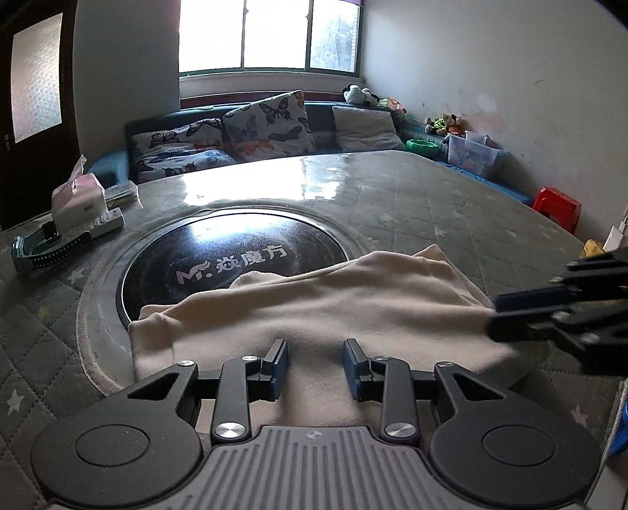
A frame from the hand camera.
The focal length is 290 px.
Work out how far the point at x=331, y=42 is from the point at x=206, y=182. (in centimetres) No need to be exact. 320
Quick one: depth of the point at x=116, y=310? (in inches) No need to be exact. 8
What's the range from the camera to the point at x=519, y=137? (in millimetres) 1608
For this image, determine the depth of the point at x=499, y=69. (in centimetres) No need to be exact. 148
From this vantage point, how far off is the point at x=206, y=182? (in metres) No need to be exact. 0.47
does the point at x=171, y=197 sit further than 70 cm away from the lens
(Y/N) N
